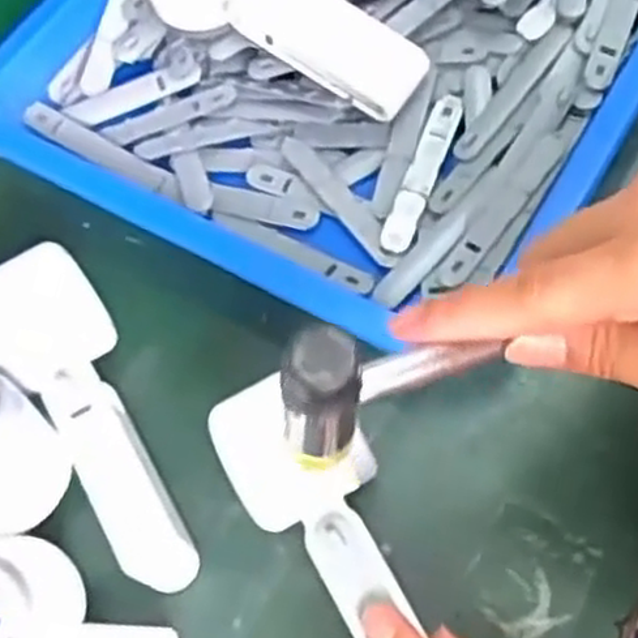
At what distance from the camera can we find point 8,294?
43.1 cm

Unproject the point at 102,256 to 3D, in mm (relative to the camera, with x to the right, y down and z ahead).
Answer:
(-112, -34, 493)

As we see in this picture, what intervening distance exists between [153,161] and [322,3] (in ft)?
0.403

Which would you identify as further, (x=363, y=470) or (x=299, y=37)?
(x=299, y=37)

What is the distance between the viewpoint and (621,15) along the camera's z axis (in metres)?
0.458

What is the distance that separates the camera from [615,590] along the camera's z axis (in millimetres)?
372

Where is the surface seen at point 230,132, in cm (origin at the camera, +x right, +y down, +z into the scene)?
(-4.7, -10.2, 50.0)

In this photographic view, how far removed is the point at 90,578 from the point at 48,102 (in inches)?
10.65

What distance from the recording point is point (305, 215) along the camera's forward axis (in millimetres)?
471

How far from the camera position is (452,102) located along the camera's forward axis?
0.479m

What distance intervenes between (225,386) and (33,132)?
18.6 cm

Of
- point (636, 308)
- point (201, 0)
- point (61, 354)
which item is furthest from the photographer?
point (201, 0)

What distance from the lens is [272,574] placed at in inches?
15.74

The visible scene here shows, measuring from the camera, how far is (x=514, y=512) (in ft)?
1.297

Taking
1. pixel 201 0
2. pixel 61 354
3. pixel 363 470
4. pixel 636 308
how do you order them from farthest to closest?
pixel 201 0 → pixel 61 354 → pixel 363 470 → pixel 636 308

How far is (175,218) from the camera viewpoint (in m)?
0.449

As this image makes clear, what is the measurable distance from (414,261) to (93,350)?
15.7 centimetres

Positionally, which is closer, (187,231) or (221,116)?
(187,231)

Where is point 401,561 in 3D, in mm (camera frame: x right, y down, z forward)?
(35, 101, 389)

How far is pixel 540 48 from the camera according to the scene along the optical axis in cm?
46.9

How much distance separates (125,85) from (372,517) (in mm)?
283

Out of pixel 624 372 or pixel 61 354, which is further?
pixel 61 354

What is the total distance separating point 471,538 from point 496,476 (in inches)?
1.18
